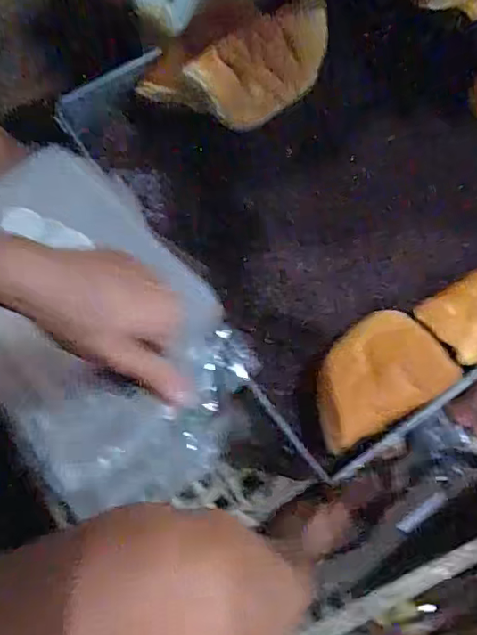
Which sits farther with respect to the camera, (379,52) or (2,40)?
(379,52)

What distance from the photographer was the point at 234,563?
0.254 meters

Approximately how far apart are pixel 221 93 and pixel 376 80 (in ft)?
0.640

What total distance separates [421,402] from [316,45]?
0.327 meters

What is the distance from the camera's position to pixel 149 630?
8.99 inches

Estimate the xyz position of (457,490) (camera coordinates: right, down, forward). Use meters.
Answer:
(0.265, 0.209, 0.666)

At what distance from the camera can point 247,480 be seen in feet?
1.539

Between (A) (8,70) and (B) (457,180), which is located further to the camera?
(B) (457,180)

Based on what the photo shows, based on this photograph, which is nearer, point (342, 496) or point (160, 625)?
point (160, 625)

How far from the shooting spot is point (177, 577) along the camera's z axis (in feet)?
0.790

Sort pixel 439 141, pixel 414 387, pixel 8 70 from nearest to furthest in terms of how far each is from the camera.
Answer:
1. pixel 414 387
2. pixel 8 70
3. pixel 439 141

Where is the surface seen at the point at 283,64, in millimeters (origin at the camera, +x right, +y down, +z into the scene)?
(42, -232, 495)

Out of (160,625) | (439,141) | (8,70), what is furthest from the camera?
(439,141)

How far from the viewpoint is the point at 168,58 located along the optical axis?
0.520 metres

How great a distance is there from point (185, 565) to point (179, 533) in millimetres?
18

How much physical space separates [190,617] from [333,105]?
1.823 feet

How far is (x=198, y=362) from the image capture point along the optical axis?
0.419 meters

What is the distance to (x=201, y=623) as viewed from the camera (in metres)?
0.230

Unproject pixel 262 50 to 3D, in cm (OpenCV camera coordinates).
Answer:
(2.1, -23.9, 48.1)

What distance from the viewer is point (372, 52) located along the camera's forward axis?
1.916 feet

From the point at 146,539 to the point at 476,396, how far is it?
0.520 m

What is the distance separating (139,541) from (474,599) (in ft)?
1.424

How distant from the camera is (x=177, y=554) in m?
0.251
